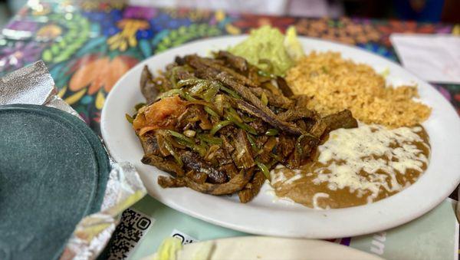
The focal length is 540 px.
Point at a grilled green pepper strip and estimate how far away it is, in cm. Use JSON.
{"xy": [188, 143], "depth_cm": 39.5}
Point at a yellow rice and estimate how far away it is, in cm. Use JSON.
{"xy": [355, 90], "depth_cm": 46.1}
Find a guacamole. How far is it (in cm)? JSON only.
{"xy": [270, 49], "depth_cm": 51.1}
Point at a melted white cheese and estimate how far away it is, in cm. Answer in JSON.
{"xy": [363, 159], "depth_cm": 39.7}
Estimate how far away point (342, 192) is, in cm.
37.3
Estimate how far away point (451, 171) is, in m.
0.39
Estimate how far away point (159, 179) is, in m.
0.37
